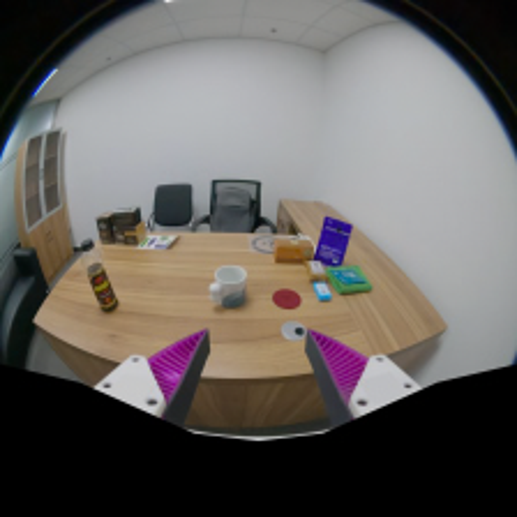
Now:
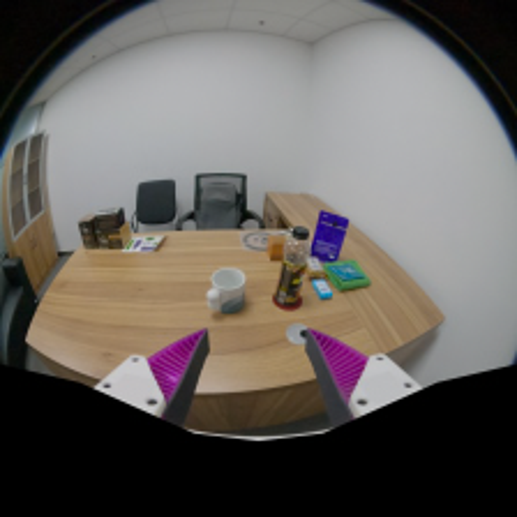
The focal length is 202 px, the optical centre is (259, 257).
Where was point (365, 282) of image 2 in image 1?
[366, 287]
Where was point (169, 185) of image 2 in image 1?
[186, 189]
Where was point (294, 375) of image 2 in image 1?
[283, 368]
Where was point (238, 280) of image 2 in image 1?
[240, 276]
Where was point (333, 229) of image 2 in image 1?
[337, 234]
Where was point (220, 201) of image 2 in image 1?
[234, 207]
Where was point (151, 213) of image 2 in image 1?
[167, 215]
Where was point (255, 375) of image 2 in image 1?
[246, 364]
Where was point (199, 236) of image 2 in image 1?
[210, 237]
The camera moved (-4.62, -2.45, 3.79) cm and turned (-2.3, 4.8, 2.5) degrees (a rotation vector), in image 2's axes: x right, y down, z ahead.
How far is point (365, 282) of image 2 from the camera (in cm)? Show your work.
In image 1: (366, 287)
Lens distortion: too large to triangulate
Depth ≈ 66.2 cm
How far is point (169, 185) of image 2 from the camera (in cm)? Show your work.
In image 1: (186, 189)
Lens distortion: too large to triangulate
Depth ≈ 153.8 cm
